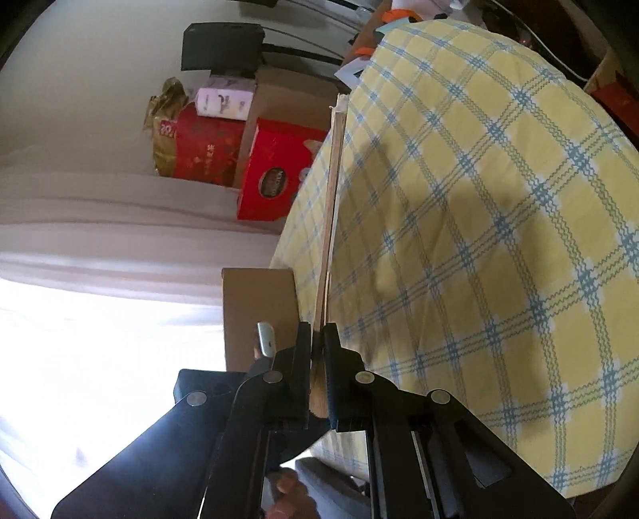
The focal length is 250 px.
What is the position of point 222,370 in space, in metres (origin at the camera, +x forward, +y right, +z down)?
(0.627, -0.262, 0.303)

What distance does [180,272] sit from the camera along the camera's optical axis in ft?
1.844

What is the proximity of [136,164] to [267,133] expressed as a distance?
54.3 centimetres

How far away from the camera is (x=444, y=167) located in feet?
0.447

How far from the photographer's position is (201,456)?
0.148 ft

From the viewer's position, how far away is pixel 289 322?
354mm

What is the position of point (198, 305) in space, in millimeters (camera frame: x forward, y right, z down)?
(561, -288, 101)

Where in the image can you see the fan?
(329, 207)

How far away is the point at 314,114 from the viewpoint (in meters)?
0.585

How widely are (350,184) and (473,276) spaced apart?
0.542ft

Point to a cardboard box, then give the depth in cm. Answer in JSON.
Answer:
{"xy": [259, 308], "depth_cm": 34.7}

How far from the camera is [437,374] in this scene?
13.4 cm

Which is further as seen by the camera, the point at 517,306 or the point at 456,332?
the point at 456,332

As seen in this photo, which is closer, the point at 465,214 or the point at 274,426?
the point at 274,426

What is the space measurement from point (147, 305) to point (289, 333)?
0.424 metres

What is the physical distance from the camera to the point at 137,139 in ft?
2.241

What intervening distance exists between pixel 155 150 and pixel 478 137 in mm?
824

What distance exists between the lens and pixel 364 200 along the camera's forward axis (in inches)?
8.82

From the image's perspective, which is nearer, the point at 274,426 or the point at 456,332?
the point at 274,426
